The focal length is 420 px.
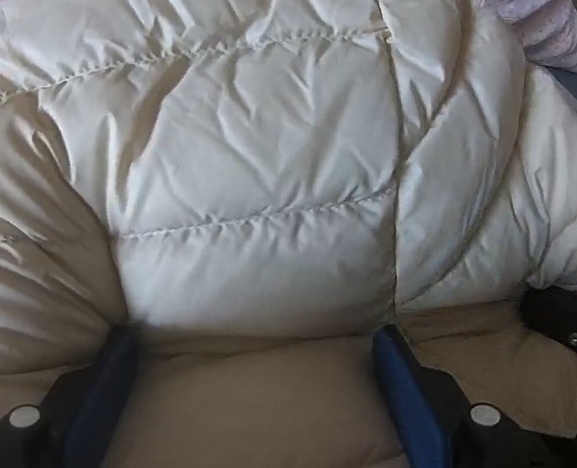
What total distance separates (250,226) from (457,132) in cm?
5.6

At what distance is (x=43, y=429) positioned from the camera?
0.06 m

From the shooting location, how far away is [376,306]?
0.363ft

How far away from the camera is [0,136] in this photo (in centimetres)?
8.2

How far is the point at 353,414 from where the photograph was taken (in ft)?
0.30

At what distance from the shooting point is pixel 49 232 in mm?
89

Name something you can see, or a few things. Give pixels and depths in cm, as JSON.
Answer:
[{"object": "cream quilted puffer jacket", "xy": [244, 142], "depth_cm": 9.0}]

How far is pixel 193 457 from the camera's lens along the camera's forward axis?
0.08 meters

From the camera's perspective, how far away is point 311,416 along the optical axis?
0.299 feet

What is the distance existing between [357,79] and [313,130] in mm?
16

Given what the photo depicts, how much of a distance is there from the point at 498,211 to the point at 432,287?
0.03 m

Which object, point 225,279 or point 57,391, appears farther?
point 225,279

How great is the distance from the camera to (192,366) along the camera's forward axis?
10.7 cm

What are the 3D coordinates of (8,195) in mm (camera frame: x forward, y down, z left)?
(83, -9, 67)

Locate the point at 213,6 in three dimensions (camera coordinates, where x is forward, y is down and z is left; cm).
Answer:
(8.7, -5.4, 1.7)

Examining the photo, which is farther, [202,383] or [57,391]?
[202,383]

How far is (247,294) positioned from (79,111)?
60 millimetres
